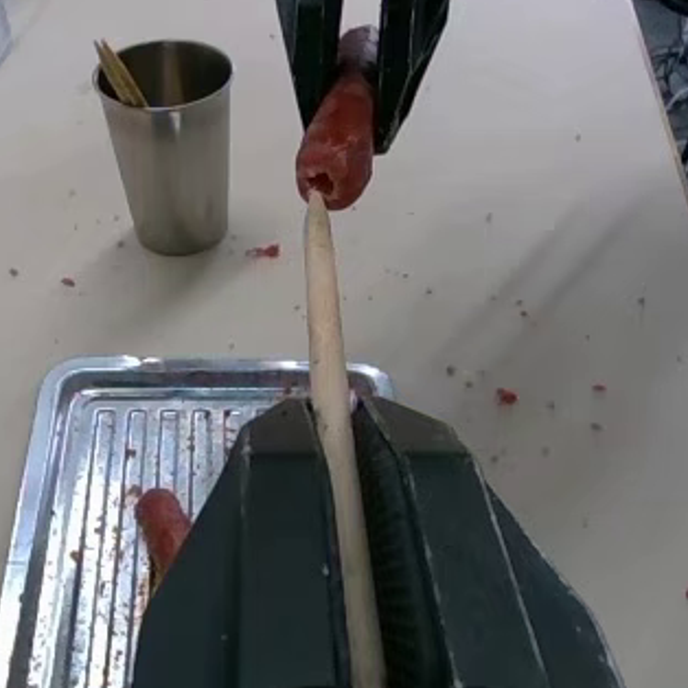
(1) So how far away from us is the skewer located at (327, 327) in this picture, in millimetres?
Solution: 111 millimetres
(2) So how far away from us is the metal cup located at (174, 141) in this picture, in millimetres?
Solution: 361 millimetres
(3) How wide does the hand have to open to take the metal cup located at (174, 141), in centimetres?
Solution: 5.0 centimetres
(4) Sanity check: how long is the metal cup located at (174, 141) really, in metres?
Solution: 0.094 metres
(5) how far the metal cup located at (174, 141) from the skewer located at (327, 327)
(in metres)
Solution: 0.270 metres
